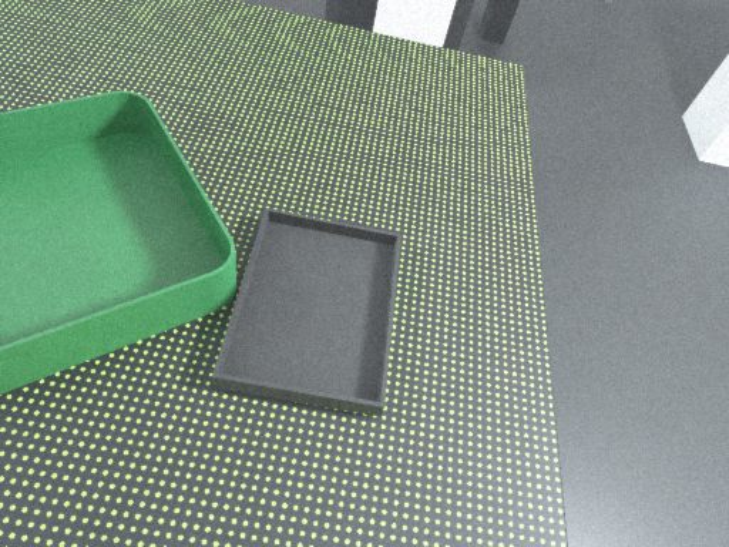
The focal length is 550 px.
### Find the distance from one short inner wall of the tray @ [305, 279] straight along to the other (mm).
212 mm

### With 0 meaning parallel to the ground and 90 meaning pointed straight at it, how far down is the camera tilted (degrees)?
52 deg

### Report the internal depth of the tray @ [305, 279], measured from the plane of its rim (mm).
18 mm

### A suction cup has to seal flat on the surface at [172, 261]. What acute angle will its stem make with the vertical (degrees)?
0 deg

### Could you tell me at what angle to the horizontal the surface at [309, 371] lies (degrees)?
0 deg

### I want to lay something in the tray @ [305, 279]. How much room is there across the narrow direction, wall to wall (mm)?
153 mm

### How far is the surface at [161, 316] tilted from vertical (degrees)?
0 deg

